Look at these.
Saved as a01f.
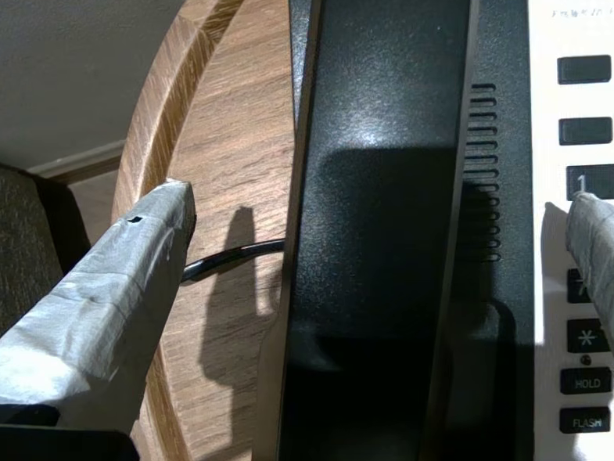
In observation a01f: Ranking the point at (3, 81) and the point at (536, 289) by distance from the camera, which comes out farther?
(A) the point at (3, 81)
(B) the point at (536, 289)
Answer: (A)
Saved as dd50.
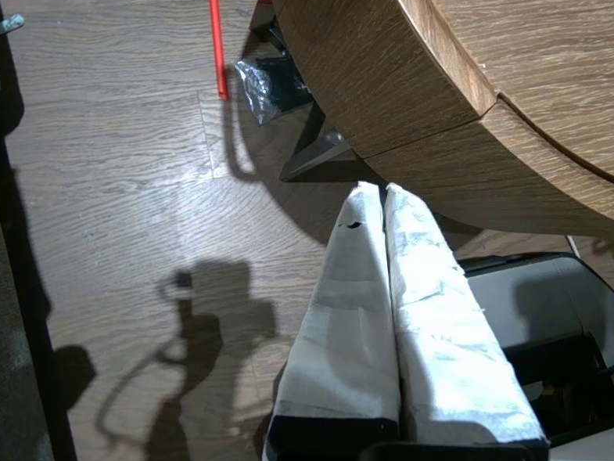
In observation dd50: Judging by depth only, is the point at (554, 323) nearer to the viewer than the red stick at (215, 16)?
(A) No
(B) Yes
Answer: (B)
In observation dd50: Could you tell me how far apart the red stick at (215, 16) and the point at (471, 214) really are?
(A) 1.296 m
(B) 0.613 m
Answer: (B)
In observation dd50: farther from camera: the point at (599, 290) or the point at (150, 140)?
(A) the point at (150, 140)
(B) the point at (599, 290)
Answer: (A)
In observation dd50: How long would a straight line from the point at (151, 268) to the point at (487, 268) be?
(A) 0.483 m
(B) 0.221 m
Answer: (A)
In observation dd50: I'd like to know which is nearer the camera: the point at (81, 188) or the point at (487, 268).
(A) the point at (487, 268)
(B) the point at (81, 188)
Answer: (A)
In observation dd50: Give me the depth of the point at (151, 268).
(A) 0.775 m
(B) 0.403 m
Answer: (A)
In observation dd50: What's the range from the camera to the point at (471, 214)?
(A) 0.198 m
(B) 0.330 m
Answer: (B)
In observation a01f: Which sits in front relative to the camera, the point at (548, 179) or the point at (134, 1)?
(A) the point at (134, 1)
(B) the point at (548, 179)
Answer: (B)
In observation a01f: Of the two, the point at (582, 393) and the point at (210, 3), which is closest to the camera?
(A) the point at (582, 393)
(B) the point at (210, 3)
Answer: (A)
